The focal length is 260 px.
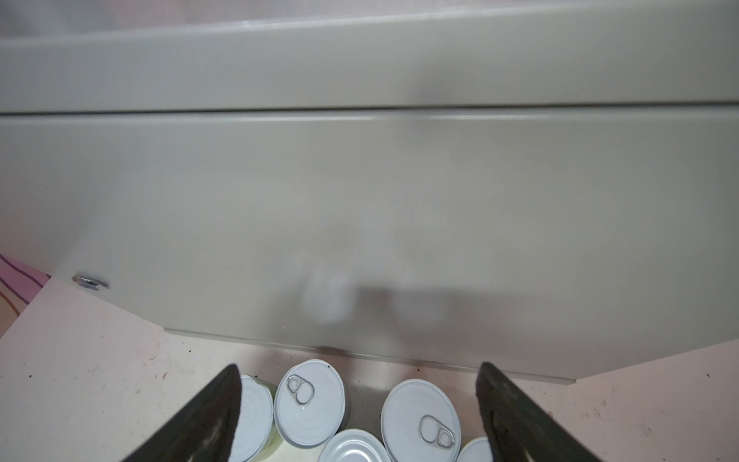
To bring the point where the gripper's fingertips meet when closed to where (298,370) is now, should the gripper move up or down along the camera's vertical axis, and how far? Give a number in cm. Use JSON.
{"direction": "down", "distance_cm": 9.6}

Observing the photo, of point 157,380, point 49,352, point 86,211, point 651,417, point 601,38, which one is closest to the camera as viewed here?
point 601,38

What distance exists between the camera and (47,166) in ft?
0.366

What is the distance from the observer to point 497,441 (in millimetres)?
82

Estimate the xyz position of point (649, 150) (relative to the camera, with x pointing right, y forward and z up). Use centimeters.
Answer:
(8.1, 7.1, 2.1)

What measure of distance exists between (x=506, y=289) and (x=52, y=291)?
0.683m

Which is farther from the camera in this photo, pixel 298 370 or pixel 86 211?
pixel 298 370

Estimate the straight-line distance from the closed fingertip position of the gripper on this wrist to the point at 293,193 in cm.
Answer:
7.0

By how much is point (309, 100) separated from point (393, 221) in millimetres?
57

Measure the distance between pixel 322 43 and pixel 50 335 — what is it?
2.006 ft

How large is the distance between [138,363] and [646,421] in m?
0.632

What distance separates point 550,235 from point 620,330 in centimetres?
13.0

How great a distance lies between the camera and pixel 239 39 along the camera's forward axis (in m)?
0.063

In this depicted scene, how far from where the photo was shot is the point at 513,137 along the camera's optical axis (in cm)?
7.3

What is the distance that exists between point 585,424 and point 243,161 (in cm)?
41.8

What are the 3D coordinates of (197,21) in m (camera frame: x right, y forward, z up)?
(-0.039, 0.065, 0.049)

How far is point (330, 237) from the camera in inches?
5.04

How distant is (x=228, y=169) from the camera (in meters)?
0.099

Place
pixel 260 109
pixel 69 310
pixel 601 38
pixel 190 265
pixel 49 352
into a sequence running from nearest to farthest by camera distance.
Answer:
pixel 601 38
pixel 260 109
pixel 190 265
pixel 49 352
pixel 69 310

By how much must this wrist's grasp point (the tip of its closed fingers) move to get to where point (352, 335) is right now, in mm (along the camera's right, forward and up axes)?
(-1, 173, -51)

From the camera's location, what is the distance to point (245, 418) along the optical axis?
0.883ft

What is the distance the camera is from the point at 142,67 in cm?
7.1

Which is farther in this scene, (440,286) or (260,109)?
(440,286)

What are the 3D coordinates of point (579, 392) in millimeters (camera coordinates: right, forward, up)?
(264, 302, -177)

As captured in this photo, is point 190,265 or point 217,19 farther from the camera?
point 190,265

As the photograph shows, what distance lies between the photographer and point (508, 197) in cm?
9.1

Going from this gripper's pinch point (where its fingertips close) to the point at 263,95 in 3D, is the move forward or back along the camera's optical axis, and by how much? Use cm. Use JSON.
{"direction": "back", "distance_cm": 2.1}
